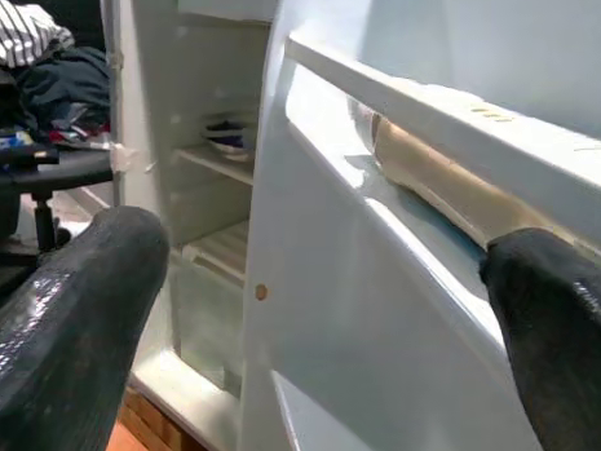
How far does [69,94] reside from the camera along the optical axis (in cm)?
119.4

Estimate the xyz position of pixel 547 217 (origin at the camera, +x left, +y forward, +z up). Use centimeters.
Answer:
(-5.6, 11.8, 0.2)

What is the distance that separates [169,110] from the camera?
0.762 meters

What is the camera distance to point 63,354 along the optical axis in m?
0.061

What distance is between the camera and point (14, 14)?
3.912 feet

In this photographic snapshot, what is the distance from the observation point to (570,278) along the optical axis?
0.078 metres

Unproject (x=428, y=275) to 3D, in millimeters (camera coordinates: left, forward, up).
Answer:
(-38, 155, -15)

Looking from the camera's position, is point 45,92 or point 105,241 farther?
point 45,92

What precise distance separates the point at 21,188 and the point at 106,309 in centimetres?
118.5

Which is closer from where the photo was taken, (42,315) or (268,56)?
(42,315)

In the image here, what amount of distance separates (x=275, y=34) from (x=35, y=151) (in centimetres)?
96.6

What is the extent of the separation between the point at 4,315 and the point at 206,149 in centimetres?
75.4

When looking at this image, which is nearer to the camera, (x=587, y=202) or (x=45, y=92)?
(x=587, y=202)

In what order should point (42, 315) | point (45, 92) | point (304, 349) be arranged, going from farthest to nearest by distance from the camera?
point (45, 92)
point (304, 349)
point (42, 315)

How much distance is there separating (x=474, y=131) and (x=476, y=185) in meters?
0.026

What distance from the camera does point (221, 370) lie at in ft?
2.801

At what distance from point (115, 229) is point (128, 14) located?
26.54 inches

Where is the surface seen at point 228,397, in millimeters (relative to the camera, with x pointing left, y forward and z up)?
(122, 857, -287)

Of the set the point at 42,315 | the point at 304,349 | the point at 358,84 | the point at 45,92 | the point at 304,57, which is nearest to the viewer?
the point at 42,315

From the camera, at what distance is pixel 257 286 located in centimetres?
41.0

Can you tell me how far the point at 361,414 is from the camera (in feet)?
1.180

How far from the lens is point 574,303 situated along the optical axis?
0.243ft

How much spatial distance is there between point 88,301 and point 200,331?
81.9 cm
